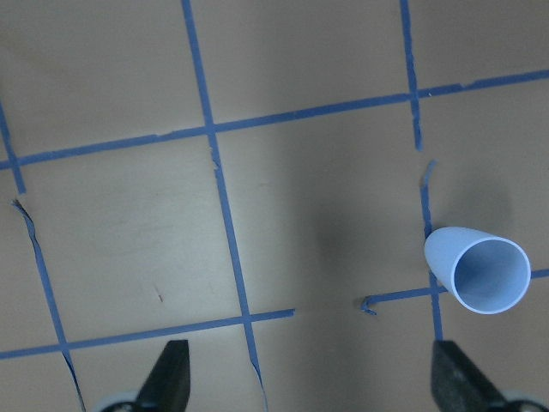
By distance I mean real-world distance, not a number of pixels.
Prompt: What distance separates point (x=67, y=21) from point (x=115, y=184)? Round it.
Response: About 20 centimeters.

Prompt: What's the depth to point (x=248, y=90)? Round it.
Response: About 48 centimeters.

Prompt: Point (x=466, y=206) is how far from point (x=88, y=136)? Round it.
Response: About 48 centimeters.

Prompt: the depth at point (x=394, y=17)? Round it.
Response: About 49 centimeters.

Prompt: From where this photo was taken, how far away is point (x=466, y=206)? Round it.
Response: About 52 centimeters.

Prompt: Is point (x=67, y=21) less than 100 centimeters out from the lens? Return a boolean.
Response: True

Prompt: How far is point (x=248, y=90) located from point (x=250, y=162)? Round it.
Response: About 9 centimeters.

